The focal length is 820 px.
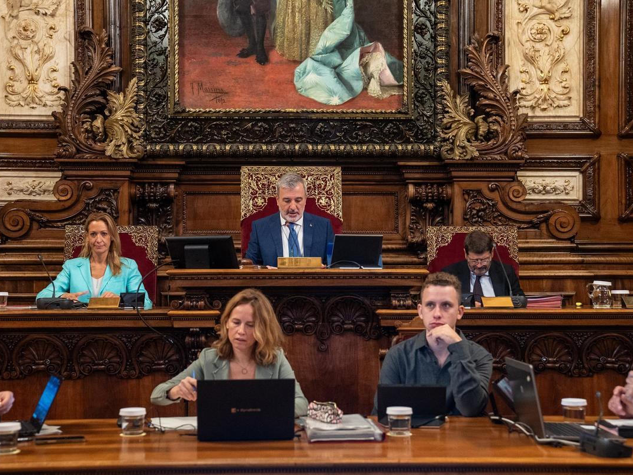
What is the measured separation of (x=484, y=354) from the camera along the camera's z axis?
343 cm

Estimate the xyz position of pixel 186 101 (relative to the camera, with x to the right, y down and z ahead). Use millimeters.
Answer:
(-1040, -1084, 6537)

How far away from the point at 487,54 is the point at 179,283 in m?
3.50

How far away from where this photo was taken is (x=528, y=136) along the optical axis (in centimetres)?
677

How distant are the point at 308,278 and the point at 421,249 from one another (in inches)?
97.5

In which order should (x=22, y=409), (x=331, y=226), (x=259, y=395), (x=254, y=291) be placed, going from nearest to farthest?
(x=259, y=395) → (x=254, y=291) → (x=22, y=409) → (x=331, y=226)

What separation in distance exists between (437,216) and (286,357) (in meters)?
2.76

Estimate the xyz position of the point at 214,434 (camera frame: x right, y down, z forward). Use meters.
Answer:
(-0.32, 0.62, 2.58)

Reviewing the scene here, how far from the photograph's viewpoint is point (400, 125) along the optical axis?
6618 millimetres

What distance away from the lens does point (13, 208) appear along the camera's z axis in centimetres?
626

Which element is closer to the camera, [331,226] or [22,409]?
[22,409]

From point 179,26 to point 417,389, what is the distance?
178 inches

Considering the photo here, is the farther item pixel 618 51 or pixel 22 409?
pixel 618 51

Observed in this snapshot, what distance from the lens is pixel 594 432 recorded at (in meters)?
2.63

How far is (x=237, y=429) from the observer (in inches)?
102

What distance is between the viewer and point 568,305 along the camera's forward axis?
6144 millimetres

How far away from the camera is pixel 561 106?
22.2ft

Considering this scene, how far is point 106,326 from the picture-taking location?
14.2 feet

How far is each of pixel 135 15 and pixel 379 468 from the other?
16.8 ft

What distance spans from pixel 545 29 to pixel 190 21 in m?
2.89

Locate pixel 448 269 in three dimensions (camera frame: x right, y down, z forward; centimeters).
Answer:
(90, 22, 562)

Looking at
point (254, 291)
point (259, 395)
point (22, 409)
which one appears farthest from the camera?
point (22, 409)
